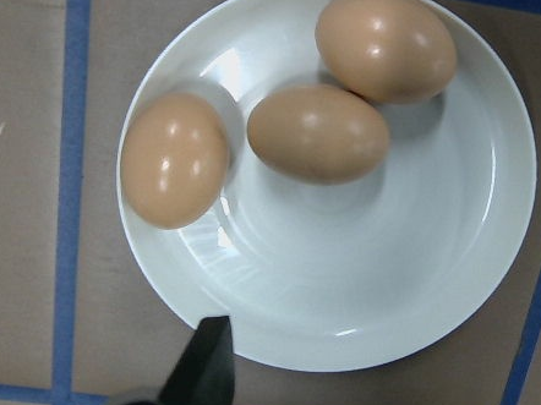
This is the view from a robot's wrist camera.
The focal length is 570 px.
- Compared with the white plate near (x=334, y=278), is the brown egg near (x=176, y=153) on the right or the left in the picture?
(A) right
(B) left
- (B)
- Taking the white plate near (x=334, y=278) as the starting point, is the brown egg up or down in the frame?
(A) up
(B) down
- (A)
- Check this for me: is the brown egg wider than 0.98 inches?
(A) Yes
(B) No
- (A)
